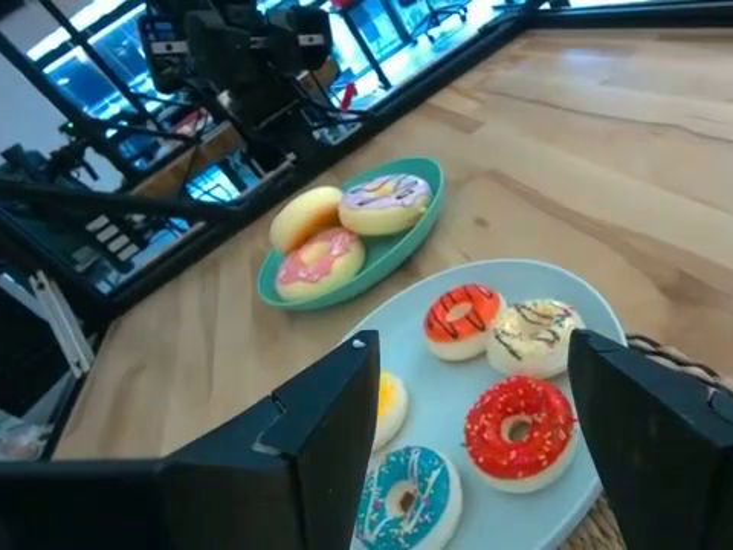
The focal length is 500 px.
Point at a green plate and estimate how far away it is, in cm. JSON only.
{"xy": [390, 257], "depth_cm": 37.6}
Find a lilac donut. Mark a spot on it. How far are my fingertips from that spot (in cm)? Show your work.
Where the fingertips would meet: at (485, 356), depth ≈ 10.9 cm
Lilac donut: at (384, 205), depth ≈ 40.8 cm
Ahead = object depth - fingertip depth = 40.8 - 10.9 = 29.9 cm
Right of the fingertips ≈ -5.4 cm
Down from the fingertips ≈ -7.3 cm
Total distance = √(ahead² + right² + down²) = √(29.9² + (-5.4)² + (-7.3)²) = 31.2 cm
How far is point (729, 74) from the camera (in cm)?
37.1
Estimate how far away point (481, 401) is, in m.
0.223
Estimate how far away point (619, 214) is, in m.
0.315
